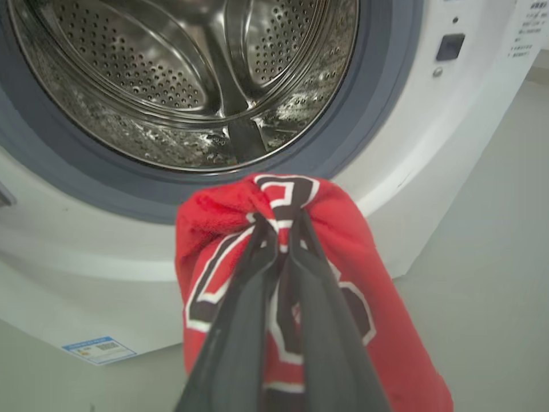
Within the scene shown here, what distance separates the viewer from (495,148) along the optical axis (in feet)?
2.868

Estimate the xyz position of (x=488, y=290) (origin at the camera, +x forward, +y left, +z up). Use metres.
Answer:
(0.573, -0.461, -0.183)

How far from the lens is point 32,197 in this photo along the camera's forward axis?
25.5cm

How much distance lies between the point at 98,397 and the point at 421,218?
0.630 metres

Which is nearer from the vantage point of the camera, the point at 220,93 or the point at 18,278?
the point at 18,278

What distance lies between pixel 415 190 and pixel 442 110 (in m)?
0.105

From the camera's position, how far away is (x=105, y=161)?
0.998ft

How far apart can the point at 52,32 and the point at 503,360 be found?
99.2cm

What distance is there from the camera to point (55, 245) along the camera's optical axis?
0.299 metres

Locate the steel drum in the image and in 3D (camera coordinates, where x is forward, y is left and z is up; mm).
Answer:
(182, 86), at (632, 205, 270)

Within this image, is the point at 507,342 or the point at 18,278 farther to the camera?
the point at 507,342

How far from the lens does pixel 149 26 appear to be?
0.558 m

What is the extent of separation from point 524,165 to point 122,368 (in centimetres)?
118.9

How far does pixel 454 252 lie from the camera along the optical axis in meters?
0.641

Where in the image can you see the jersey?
(325, 229)

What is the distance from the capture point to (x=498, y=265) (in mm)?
608

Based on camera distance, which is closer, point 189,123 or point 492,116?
point 492,116

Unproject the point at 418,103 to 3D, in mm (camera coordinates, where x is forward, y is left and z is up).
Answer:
(276, -149, 105)

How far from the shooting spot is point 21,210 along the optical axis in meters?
0.261
